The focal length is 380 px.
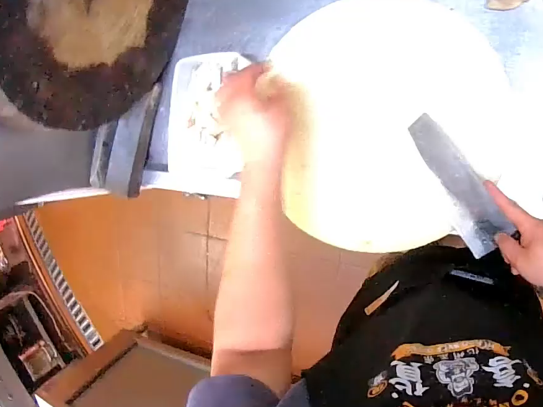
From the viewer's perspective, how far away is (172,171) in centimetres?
71.6

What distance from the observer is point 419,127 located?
480 millimetres

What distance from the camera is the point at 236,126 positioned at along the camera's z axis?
477 millimetres

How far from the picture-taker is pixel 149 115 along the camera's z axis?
2.318 ft

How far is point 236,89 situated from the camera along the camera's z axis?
1.504ft

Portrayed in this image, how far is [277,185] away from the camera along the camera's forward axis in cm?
45.0

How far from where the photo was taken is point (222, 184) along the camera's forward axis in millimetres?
646

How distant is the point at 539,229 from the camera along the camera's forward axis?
1.203ft

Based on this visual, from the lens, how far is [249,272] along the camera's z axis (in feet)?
1.342

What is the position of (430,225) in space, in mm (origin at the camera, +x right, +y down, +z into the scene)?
(222, 29, 500)

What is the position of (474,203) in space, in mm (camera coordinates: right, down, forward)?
(265, -6, 451)

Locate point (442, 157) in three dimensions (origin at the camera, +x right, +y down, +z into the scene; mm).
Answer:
(220, -66, 464)

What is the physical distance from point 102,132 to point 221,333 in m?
0.506
